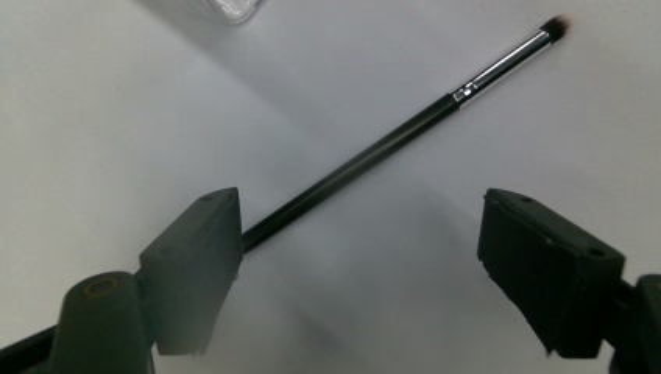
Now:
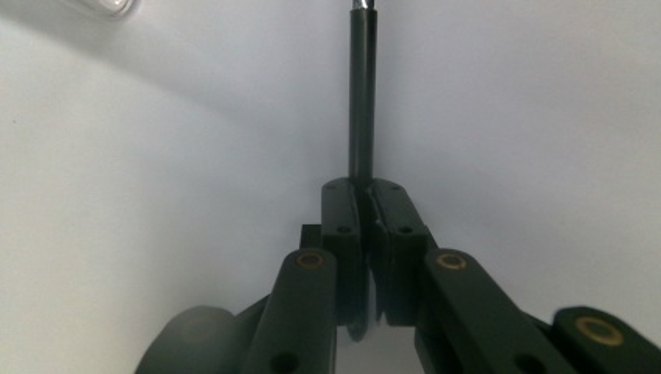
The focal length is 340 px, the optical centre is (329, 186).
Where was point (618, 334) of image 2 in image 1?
on the gripper
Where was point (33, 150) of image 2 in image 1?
[127, 116]
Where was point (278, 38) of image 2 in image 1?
[364, 74]
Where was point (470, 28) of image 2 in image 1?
[525, 106]
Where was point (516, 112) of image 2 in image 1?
[549, 184]
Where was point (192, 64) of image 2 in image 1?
[286, 78]
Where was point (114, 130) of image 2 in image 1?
[203, 116]
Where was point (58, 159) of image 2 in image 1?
[146, 129]
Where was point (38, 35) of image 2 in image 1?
[160, 22]
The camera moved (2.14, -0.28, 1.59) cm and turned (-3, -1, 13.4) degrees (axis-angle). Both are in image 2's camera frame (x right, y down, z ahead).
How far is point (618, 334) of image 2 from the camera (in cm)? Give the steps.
In image 1: it moves with the camera, so can't triangulate
Depth by eye ≈ 5.3 cm
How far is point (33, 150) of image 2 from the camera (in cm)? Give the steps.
In image 1: (127, 116)
Lens distortion: small
Corrected for the turn = (127, 116) rotated by (3, 1, -13.4) degrees = (121, 146)
Disparity in x = 121 - 33 = 88 px
Pixels from centre = 121 - 329 = -208 px
Depth = (focal length * move right - pixels from centre * move ahead) / disparity = (340 * 2.14 - (-208) * 1.59) / 88 = (727.6 - (-330.72)) / 88 = 1058.32 / 88 = 12.0 cm
